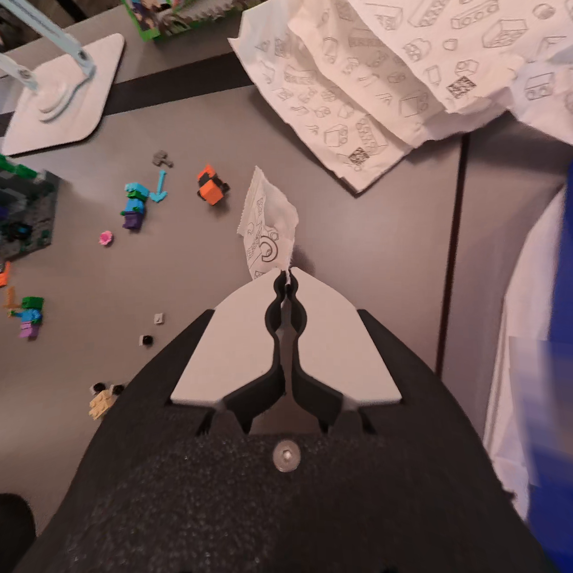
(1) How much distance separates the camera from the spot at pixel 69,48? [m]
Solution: Roughly 0.299 metres from the viewpoint.
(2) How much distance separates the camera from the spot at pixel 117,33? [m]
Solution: Roughly 0.332 metres from the viewpoint.
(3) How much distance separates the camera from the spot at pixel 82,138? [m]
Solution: Roughly 0.307 metres from the viewpoint.
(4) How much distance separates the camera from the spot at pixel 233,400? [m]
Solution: Roughly 0.064 metres from the viewpoint.
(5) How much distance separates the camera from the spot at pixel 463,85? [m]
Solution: Roughly 0.141 metres from the viewpoint.
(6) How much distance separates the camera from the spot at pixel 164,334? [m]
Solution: Roughly 0.206 metres from the viewpoint.
